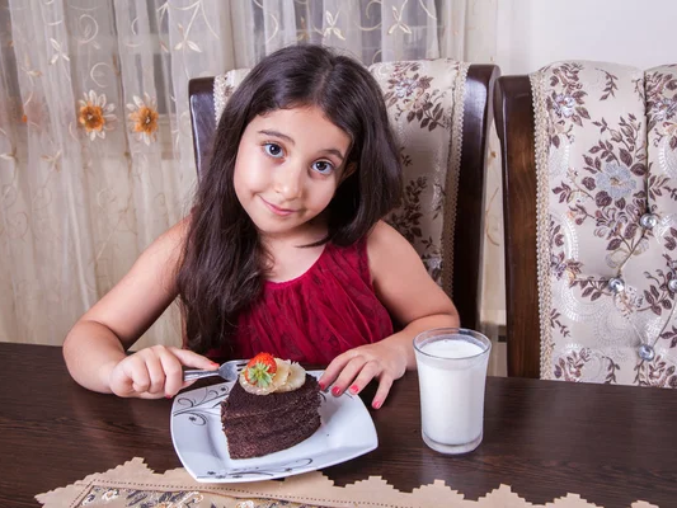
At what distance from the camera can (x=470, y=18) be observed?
163 centimetres

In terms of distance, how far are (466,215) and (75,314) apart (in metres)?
1.31

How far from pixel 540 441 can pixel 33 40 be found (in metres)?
1.68

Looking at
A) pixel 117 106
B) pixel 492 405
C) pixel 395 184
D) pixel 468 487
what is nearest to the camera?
pixel 468 487

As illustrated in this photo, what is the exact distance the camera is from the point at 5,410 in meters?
0.83

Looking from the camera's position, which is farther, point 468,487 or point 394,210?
point 394,210

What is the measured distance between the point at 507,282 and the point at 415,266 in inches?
6.5

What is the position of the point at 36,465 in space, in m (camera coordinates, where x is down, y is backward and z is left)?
(0.23, -0.72, 0.33)

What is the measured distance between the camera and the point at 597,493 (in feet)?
2.14

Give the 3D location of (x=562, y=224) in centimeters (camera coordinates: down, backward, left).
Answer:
(-5, -111, -38)

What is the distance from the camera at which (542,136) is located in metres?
1.09

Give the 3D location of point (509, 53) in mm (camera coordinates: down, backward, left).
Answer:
(-511, -1679, -438)

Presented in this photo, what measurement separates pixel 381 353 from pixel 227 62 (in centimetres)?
111

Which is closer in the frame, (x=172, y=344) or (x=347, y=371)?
(x=347, y=371)

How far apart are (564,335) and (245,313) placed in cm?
56

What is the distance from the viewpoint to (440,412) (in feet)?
2.35

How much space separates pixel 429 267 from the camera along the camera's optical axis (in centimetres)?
128

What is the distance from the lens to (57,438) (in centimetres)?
77

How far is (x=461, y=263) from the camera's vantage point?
1282mm

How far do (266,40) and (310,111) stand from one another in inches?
30.9

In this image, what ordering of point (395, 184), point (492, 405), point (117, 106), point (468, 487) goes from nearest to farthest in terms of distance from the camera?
point (468, 487) < point (492, 405) < point (395, 184) < point (117, 106)

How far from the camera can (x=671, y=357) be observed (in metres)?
1.11

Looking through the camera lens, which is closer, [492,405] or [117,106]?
[492,405]
